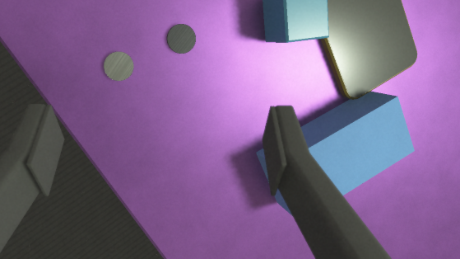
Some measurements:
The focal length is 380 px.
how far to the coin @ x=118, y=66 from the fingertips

10.6 cm

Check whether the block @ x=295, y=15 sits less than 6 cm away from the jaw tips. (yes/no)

No

